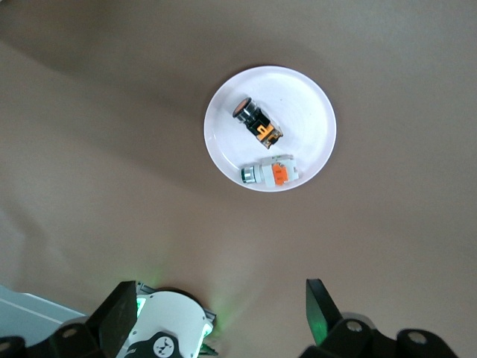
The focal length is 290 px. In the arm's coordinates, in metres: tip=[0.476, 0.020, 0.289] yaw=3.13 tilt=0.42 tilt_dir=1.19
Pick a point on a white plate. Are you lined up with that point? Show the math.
White plate: at (294, 101)
Spot straight below the gripper: (260, 133)
Gap right in the picture: about 0.042 m
Gap up in the picture: about 0.036 m
Picture right, in the arm's axes = (cos(yaw), sin(yaw)) = (cos(3.13), sin(3.13)) = (-1.000, 0.012)
Picture up, in the arm's axes = (-sin(yaw), cos(yaw)) = (-0.012, -1.000)
Move = gap right * picture right + gap up * picture up = 0.042 * (-1.000, 0.012) + 0.036 * (-0.012, -1.000) = (-0.042, -0.035) m
Target = tip + move = (0.476, 0.020) + (-0.042, -0.035) = (0.434, -0.015) m
Length of the move = sqrt((-0.042)^2 + (-0.035)^2) = 0.055 m
Lined up (within 0.02 m)? 0.055 >= 0.02, so no
